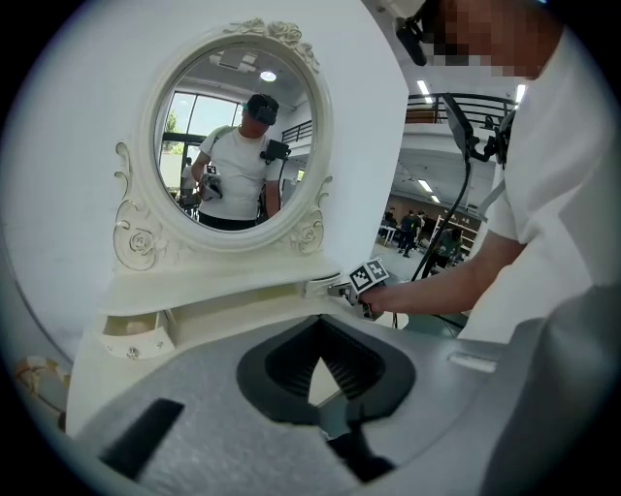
- Depth to the point at x=357, y=243, please.
1. 864 mm
2. 409 mm
- 1
- From the camera's point of view, which is nearer: the point at x=382, y=132 or the point at x=249, y=231?
1. the point at x=382, y=132
2. the point at x=249, y=231
- 2
- Which has the lower depth value, the point at x=234, y=276 or the point at x=282, y=298?
1. the point at x=282, y=298
2. the point at x=234, y=276
- 2
- What's the distance from my viewpoint to the point at x=396, y=201?
1. 4638 mm
2. 3140 mm
- 1
